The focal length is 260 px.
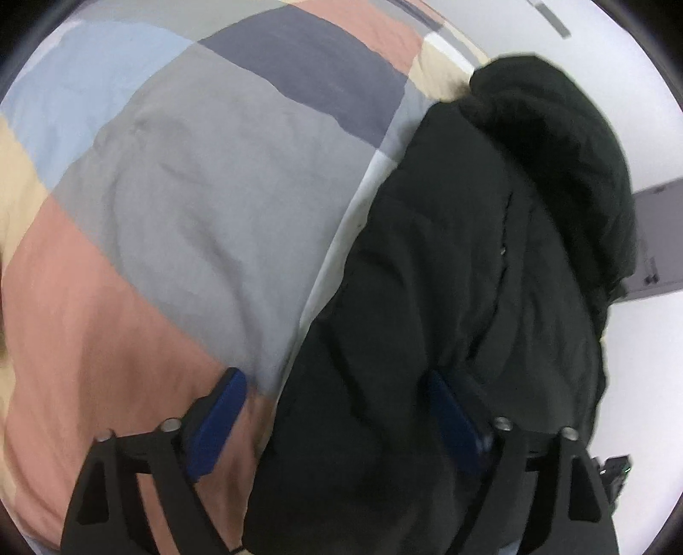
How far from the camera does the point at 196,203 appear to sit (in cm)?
12.0

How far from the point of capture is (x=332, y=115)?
16.5cm

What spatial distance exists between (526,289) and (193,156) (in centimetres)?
24.7

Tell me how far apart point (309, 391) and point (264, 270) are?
0.213 ft

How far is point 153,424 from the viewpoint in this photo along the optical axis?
9.3 cm

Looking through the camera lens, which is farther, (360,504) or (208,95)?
(208,95)

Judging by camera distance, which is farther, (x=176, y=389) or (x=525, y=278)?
(x=525, y=278)

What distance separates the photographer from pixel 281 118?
0.147 m

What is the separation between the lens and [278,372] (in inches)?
4.99

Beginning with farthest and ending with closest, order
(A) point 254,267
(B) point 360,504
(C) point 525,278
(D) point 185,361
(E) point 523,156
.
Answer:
1. (E) point 523,156
2. (C) point 525,278
3. (A) point 254,267
4. (D) point 185,361
5. (B) point 360,504

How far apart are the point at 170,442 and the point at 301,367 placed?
0.229 ft

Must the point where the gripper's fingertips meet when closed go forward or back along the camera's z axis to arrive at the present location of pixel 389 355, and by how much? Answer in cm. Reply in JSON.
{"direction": "back", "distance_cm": 2.2}

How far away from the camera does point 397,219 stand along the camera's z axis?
0.127m

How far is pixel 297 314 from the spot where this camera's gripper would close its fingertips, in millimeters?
35

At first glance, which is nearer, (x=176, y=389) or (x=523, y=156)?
(x=176, y=389)

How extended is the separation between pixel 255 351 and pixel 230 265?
0.045 metres

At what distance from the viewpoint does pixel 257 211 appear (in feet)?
0.440

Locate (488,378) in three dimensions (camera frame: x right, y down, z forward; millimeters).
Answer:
(84, 45, 126)

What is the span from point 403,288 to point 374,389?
4.7 centimetres

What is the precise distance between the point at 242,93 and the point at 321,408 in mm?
209

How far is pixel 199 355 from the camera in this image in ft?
0.362

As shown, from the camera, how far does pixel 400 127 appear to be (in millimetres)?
193

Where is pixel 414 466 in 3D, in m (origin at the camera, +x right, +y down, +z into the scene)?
(0.032, 0.071, 0.091)

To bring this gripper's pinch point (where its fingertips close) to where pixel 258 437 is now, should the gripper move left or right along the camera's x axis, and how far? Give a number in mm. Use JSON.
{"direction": "left", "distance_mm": 41}

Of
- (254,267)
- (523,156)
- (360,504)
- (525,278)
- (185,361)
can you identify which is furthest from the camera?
(523,156)

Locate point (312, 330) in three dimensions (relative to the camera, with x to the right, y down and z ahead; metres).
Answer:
(-0.013, 0.015, 0.125)

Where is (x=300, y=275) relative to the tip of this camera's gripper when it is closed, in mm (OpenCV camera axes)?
(-21, -47, 10)
